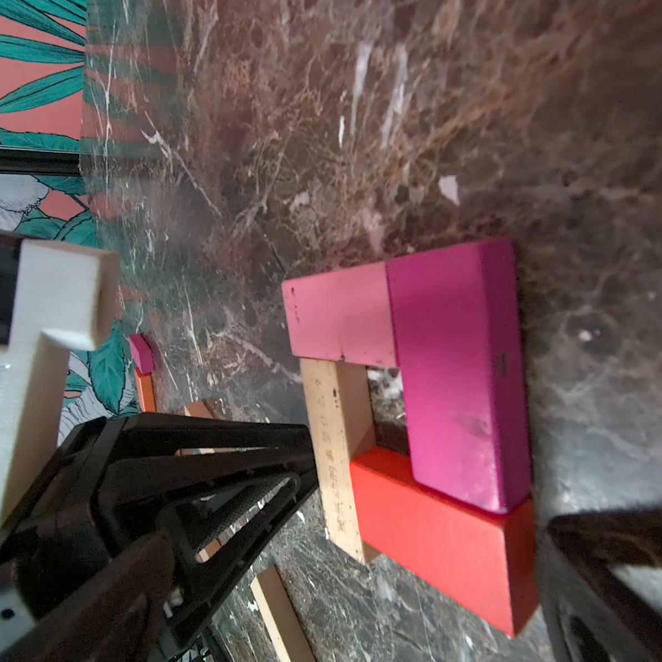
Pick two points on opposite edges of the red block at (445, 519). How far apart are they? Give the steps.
True span ≈ 6.2 cm
Edges: (352, 459), (533, 577)
Span in pixels = √((533 - 352)² + (577 - 459)²) = 216 px
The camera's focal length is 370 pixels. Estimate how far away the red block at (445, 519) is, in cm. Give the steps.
Depth = focal length · true span / span in pixels = 370 · 6.2 / 216 = 10.6 cm
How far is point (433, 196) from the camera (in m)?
0.10
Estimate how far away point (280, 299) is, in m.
0.18
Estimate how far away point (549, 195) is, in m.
0.08
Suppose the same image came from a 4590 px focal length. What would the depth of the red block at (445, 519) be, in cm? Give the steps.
Depth = focal length · true span / span in pixels = 4590 · 6.2 / 216 = 131.8 cm
